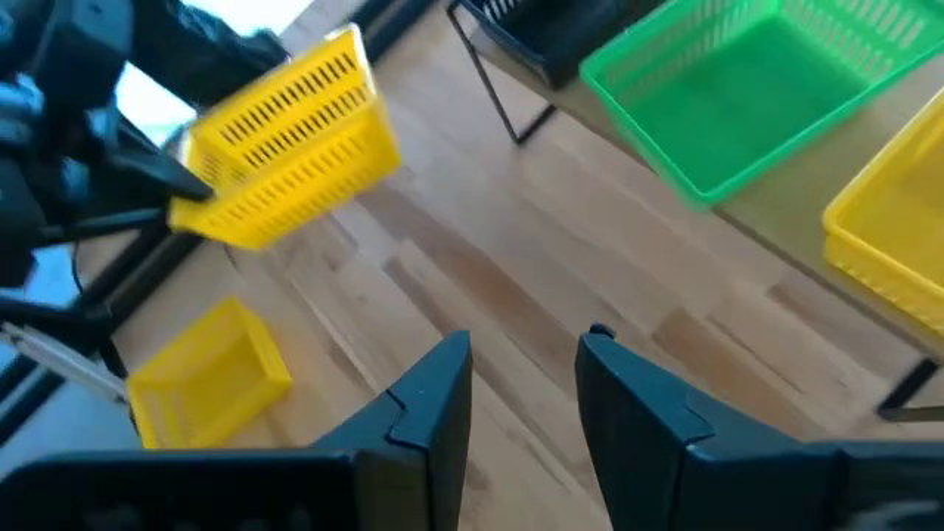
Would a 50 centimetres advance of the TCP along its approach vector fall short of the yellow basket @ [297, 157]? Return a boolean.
False
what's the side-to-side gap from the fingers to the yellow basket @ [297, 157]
12.4 centimetres to the left
